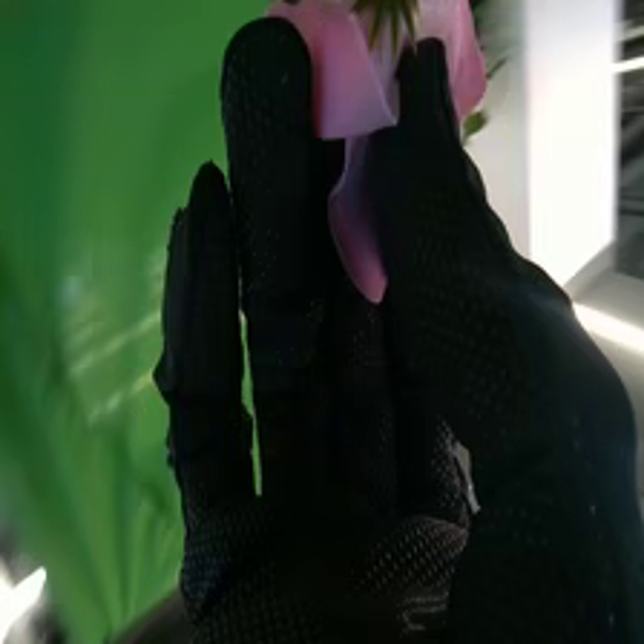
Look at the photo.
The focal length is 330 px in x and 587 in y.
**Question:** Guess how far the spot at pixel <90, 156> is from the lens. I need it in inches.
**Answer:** 39.8

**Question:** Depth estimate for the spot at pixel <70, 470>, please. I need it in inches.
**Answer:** 43.6

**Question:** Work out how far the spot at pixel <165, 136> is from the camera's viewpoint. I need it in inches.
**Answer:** 42.5

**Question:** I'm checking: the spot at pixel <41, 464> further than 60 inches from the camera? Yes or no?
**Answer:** no

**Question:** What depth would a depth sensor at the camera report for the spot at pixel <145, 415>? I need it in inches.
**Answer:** 47.2

